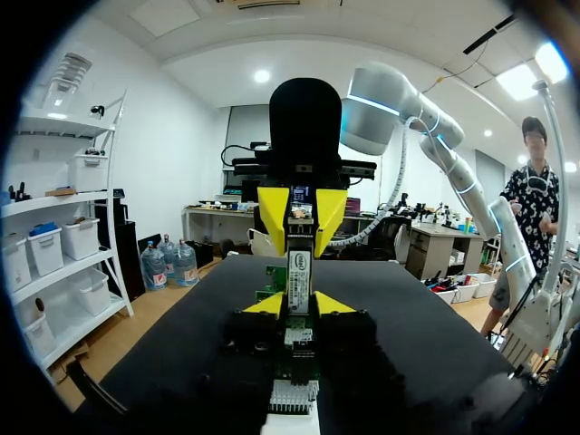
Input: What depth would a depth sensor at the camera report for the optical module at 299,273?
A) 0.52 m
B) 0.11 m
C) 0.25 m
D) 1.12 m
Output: B)
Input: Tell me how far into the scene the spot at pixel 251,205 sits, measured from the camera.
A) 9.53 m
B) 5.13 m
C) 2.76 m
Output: C)
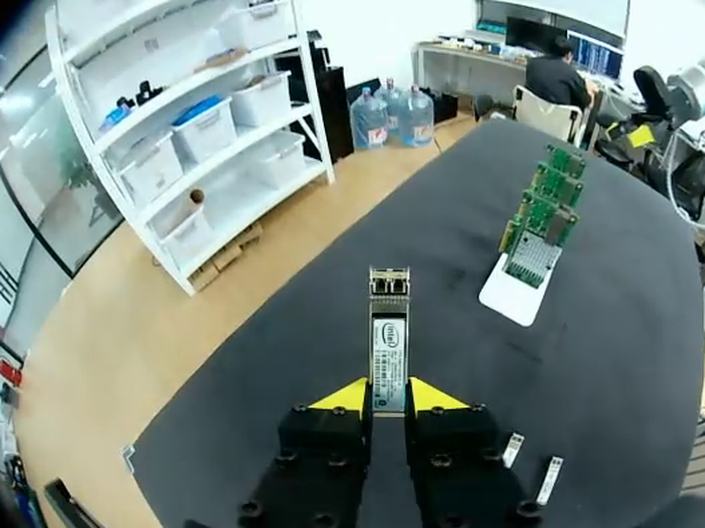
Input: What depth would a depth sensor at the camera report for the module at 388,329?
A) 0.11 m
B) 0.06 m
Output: A)
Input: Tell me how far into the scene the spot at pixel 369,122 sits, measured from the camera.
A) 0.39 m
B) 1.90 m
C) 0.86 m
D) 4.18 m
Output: B)
